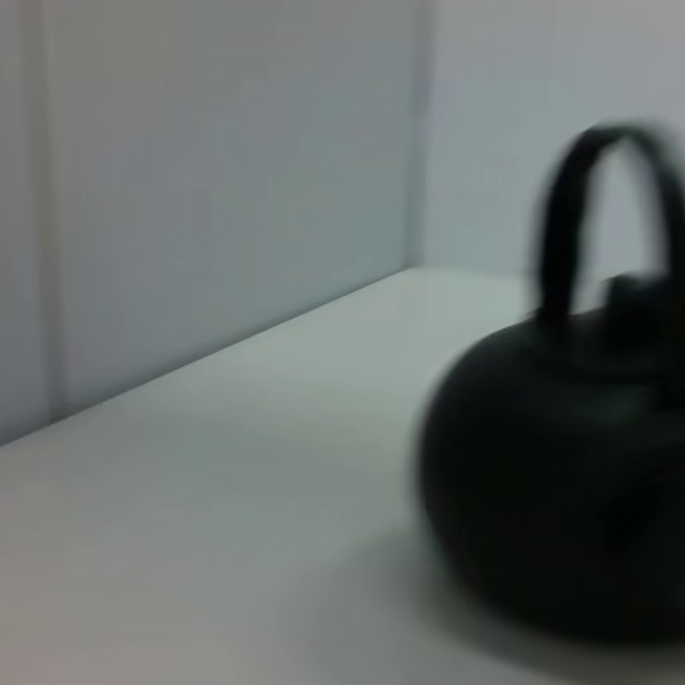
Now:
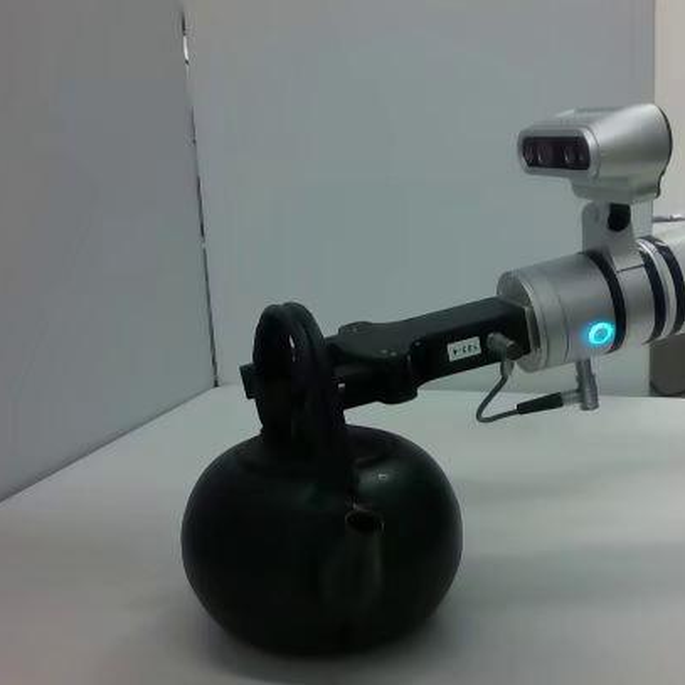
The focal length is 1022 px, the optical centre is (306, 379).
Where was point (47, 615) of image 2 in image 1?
[221, 524]
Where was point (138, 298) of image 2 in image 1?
[338, 150]
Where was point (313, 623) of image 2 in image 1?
[613, 600]
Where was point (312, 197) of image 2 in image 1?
[561, 42]
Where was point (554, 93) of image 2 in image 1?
out of view
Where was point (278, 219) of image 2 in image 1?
[514, 68]
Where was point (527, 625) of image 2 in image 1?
out of view
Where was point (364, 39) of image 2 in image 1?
out of view
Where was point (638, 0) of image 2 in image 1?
out of view
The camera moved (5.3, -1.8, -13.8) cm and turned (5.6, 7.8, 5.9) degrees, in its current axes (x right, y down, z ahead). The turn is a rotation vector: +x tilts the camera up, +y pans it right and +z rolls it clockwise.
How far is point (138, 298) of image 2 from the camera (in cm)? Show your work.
In image 1: (338, 150)
Lens distortion: small
Without the rotation = (338, 150) rotated by (-5.6, -7.8, -5.9) degrees = (181, 257)
Disparity in x = 181 − 138 = 43 px
Pixels from centre = 181 − 306 = -125 px
Depth = (focal length × move right − pixels from centre × move ahead) / disparity = (1022 × 5.3 − (-125) × (-13.8)) / 43 = (5416.6 − 1725) / 43 = 3691.6 / 43 = 85.9 cm
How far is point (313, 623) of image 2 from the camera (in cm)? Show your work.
In image 1: (613, 600)
Lens distortion: small
Without the rotation = (613, 600) rotated by (-5.6, -7.8, -5.9) degrees = (498, 672)
Disparity in x = 498 − 313 = 185 px
Pixels from centre = 498 − 306 = 192 px
Depth = (focal length × move right − pixels from centre × move ahead) / disparity = (1022 × 5.3 − 192 × (-13.8)) / 185 = (5416.6 − (-2649.6)) / 185 = 8066.2 / 185 = 43.6 cm
